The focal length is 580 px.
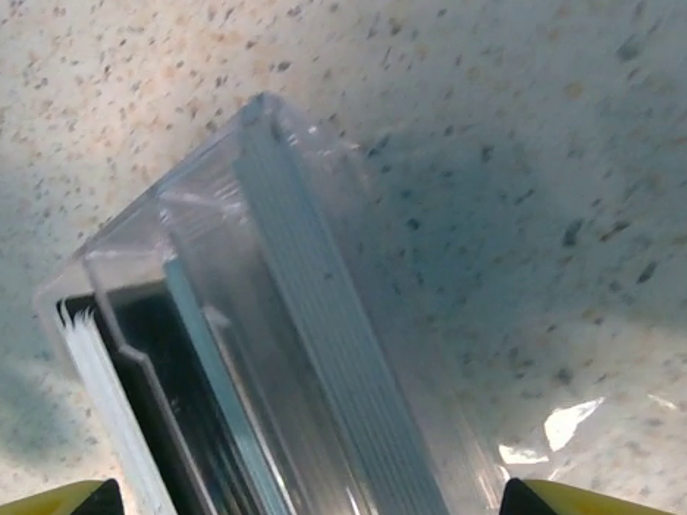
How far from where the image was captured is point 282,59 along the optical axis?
0.149m

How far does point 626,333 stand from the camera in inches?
4.88

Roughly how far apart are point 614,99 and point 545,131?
14 millimetres

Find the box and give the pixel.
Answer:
(272, 377)

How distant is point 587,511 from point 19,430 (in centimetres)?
24.2

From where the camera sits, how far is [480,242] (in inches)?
5.30

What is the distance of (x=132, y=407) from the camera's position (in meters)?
0.127

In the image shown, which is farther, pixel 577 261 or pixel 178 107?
pixel 178 107

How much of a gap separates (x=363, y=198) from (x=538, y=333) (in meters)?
0.052

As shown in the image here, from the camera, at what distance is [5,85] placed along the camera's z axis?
0.200 m

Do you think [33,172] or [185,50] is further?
[33,172]

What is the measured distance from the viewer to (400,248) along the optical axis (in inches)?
5.65

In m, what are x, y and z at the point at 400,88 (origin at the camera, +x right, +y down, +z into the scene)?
(0.013, -0.039, 0.137)

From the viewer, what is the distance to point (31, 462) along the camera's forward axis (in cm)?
23.8

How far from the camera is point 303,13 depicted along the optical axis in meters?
0.144

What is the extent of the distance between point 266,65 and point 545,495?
0.393ft

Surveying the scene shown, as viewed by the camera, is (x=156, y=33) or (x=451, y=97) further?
(x=156, y=33)

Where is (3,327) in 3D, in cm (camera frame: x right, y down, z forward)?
(-14.2, 2.9, 22.9)
